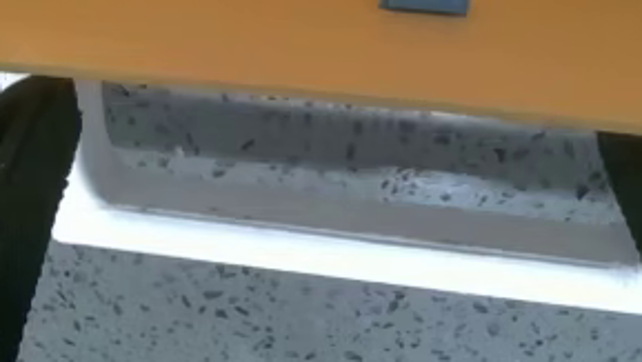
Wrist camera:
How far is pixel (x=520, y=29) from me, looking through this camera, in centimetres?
11.9
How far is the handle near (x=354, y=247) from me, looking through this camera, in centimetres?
18.1
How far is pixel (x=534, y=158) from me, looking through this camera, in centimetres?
17.2
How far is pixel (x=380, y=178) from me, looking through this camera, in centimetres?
17.7
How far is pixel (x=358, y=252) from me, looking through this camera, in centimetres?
18.1
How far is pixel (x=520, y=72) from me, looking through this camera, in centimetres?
10.4
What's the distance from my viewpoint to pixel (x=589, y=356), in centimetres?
20.1
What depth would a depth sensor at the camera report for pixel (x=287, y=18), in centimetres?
11.4
